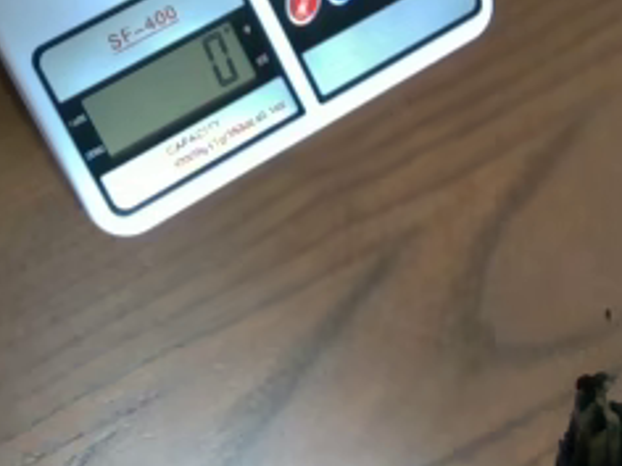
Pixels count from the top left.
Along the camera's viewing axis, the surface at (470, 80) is 30.6 cm out.
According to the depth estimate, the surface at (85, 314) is 25.8 cm from the camera.
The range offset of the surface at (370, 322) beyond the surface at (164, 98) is 4.4 cm.
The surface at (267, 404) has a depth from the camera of 27.9 cm.
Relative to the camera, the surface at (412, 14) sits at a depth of 27.9 cm.
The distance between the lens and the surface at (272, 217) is 28.0 cm.
